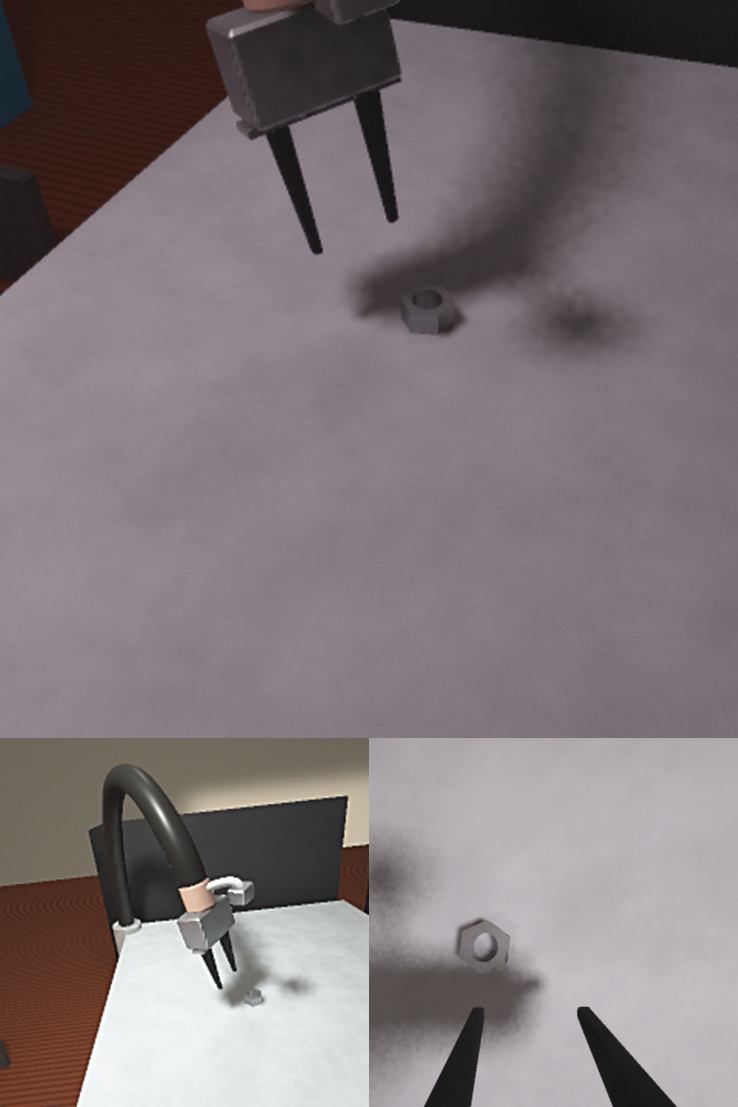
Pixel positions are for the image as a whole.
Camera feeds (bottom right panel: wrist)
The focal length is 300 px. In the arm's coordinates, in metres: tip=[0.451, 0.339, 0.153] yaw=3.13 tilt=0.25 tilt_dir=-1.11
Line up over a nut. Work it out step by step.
Nut: at (469, 946)
Where the gripper would land: (534, 992)
Error right in the image ≈ -0.044 m
Error up in the image ≈ 0.033 m
Image right, in the arm's axes = (cos(yaw), sin(yaw)) = (cos(3.13), sin(3.13)) = (-1.000, 0.012)
Image up, in the arm's axes = (-sin(yaw), cos(yaw)) = (-0.012, -1.000)
Move = error right × image right + error up × image up = -0.044 × (-1.000, 0.012) + 0.033 × (-0.012, -1.000) = (0.044, -0.034) m
New position = tip + move = (0.451, 0.339) + (0.044, -0.034) = (0.495, 0.305) m
Distance to move = √(0.044² + (-0.034)²) = 0.056 m
Lined up already (within 0.02 m)? 0.056 ≥ 0.02, so no
